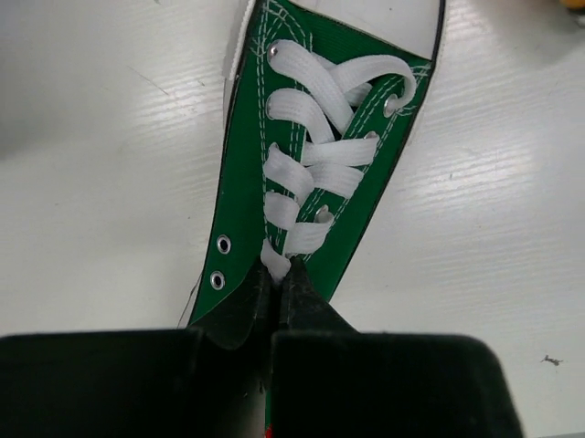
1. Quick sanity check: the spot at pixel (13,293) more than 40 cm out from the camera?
no
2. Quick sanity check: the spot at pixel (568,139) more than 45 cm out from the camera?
no
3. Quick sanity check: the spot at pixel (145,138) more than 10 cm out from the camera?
yes
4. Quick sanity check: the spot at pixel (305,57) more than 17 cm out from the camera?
no
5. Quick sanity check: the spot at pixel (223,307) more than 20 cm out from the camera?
no
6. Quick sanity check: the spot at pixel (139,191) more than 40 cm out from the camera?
no
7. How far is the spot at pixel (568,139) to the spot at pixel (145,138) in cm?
22.8
